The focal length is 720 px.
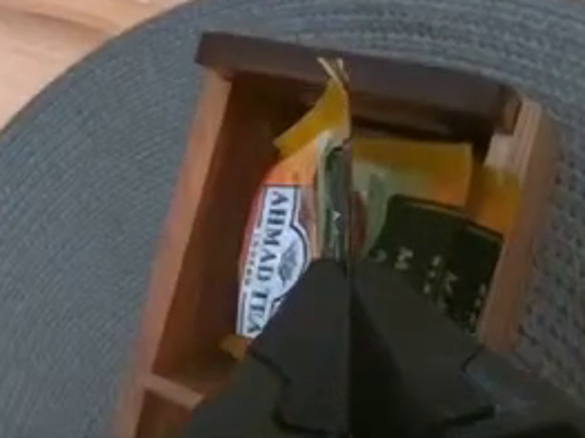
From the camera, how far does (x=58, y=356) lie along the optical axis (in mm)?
247

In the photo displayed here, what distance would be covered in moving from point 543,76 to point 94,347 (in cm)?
16.3

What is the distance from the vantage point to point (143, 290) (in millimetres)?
235

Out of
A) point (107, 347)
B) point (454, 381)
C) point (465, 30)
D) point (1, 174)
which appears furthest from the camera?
point (1, 174)

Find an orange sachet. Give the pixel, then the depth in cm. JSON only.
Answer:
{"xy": [303, 198], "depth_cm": 14.7}

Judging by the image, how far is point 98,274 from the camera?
0.243m

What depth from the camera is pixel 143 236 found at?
23.7 cm

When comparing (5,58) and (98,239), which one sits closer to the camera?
(98,239)

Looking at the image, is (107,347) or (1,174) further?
(1,174)

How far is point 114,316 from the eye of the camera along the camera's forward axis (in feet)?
0.782

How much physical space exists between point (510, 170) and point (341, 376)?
0.277 ft

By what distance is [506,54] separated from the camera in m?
0.194

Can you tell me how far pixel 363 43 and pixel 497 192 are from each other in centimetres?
8.6

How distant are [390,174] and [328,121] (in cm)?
1.8

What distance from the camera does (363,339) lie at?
0.084 meters

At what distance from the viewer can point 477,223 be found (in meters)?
0.141

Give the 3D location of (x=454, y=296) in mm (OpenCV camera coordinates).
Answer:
(31, 15, 141)

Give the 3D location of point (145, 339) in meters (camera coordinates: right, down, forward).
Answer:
(-0.036, 0.029, 0.177)
